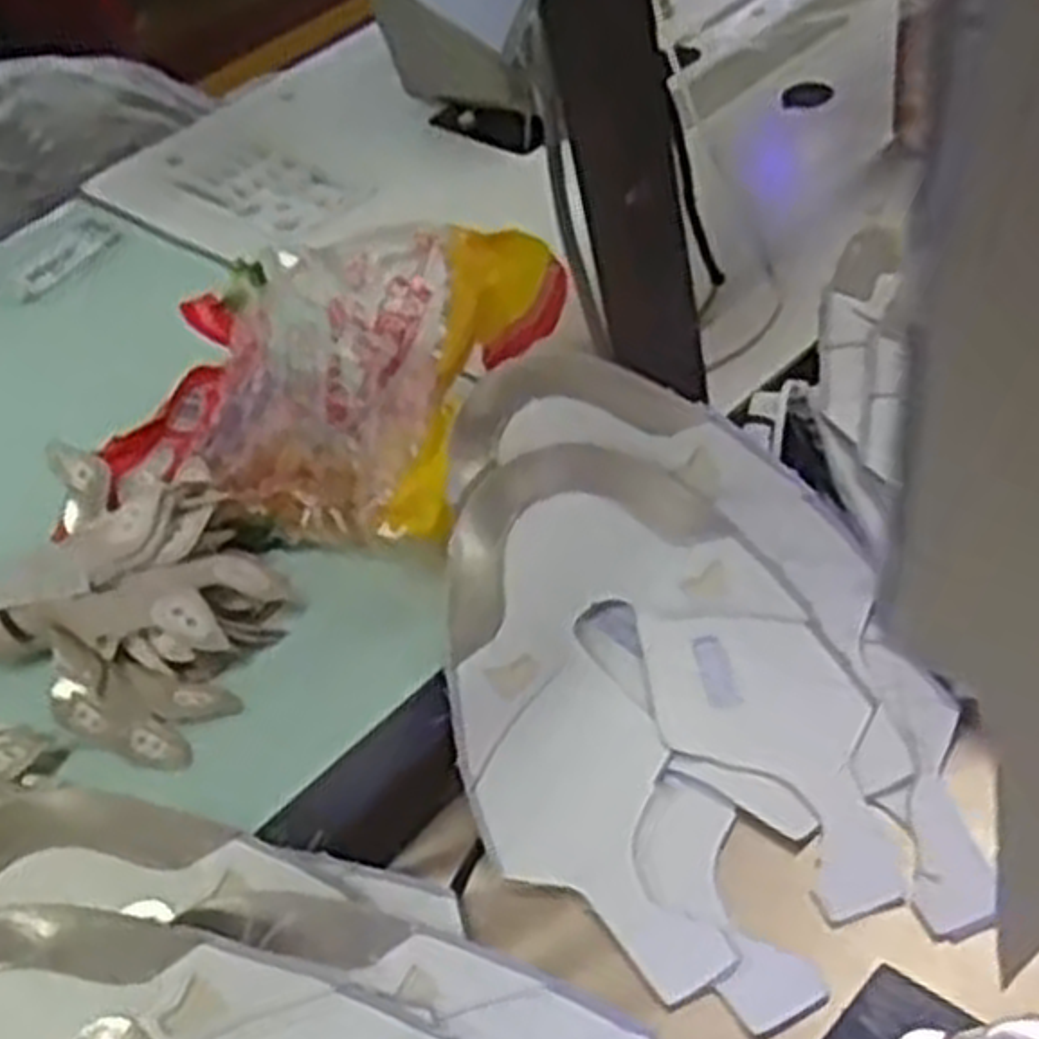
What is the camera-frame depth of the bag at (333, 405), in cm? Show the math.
Opposite edges: (109, 497), (560, 261)
Actual size parallel to the image plane ~ 25.6 cm
Size in the image = sqrt((560 - 109)**2 + (497 - 261)**2) = 509 px
Focal length ~ 1390 px
Distance = focal length * actual size / size in the image = 1390 * 25.6 / 509 = 69.9 cm
